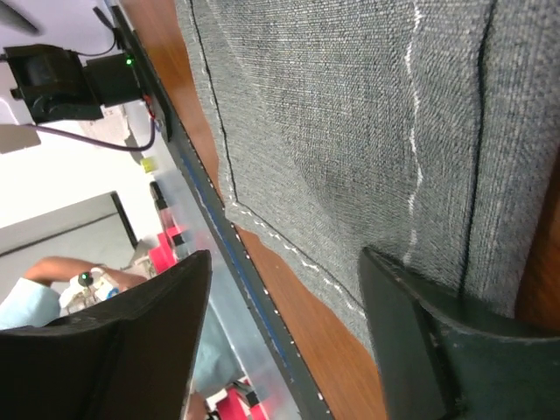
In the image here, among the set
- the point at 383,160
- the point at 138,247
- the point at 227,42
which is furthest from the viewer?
the point at 138,247

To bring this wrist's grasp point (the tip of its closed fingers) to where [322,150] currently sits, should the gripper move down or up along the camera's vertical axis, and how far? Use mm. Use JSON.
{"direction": "up", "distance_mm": 47}

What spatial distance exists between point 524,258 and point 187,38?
0.793ft

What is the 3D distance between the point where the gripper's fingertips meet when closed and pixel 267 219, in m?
0.102

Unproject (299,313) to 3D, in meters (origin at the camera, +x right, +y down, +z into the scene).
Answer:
(0.011, 0.083, 0.291)

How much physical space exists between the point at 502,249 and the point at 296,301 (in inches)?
8.41

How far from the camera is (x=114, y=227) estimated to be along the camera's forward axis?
106.76 inches

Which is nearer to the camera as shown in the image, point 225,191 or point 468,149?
point 468,149

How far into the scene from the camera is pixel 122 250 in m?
2.642

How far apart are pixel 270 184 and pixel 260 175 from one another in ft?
0.052

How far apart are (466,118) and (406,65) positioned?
24mm

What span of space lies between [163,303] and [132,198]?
284.9cm

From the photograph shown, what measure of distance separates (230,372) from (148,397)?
112.5 cm

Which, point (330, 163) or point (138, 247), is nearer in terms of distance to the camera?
point (330, 163)

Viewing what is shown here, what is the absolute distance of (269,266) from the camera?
31.6 centimetres

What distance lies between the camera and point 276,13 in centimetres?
14.1

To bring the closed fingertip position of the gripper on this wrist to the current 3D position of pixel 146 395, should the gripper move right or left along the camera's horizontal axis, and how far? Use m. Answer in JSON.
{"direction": "left", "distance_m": 0.032}

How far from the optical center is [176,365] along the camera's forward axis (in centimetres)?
10.2

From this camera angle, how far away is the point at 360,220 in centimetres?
14.7

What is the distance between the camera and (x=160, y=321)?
0.293 feet

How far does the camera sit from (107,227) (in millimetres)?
2709

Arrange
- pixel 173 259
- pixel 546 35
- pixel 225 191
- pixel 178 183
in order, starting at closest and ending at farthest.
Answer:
pixel 546 35 → pixel 225 191 → pixel 178 183 → pixel 173 259

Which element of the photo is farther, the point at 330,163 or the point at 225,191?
the point at 225,191

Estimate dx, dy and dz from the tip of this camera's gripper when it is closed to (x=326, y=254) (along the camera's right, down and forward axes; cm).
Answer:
(2.3, 0.3, 3.9)

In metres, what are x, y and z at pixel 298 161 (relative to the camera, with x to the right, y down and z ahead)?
(0.006, -0.027, 0.172)

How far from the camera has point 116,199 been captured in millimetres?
2758

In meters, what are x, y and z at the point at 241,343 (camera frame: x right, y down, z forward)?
(-0.086, 0.244, 0.654)
